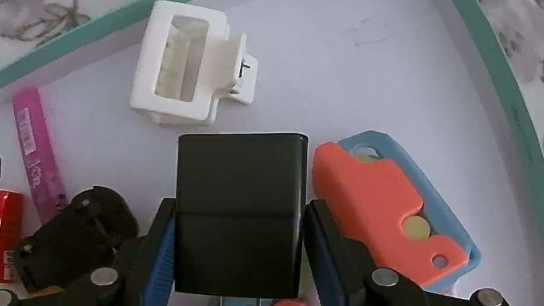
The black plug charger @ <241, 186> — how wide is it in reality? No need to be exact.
4 centimeters
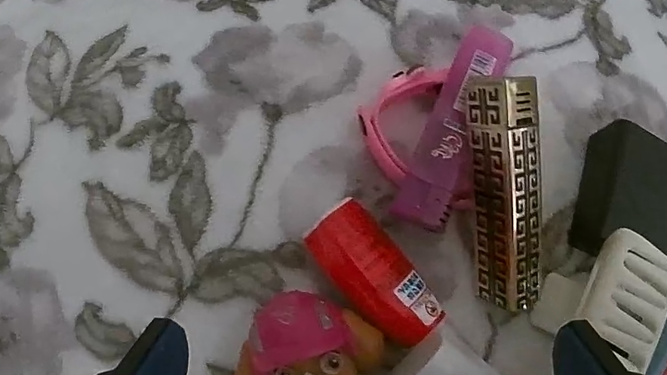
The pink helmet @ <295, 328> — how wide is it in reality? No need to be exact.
3 centimeters
